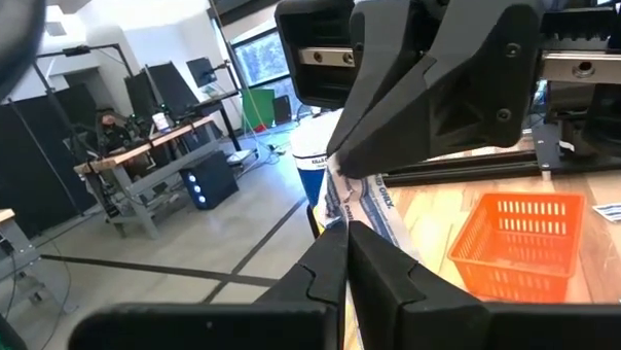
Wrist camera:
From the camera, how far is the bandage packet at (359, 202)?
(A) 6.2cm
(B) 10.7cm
B
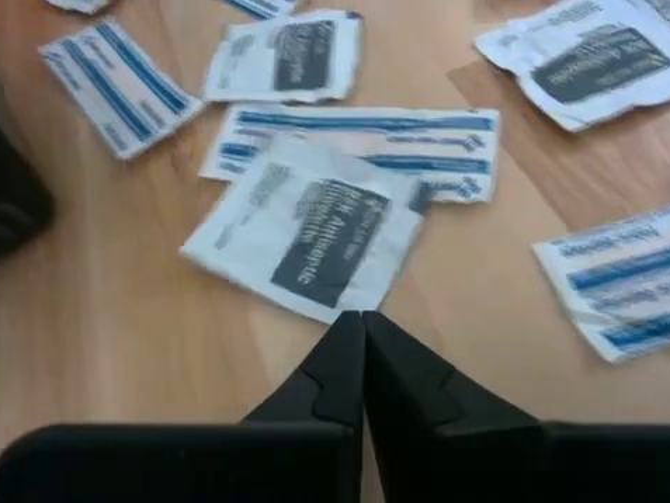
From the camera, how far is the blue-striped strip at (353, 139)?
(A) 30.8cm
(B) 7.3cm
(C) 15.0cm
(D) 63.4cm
C
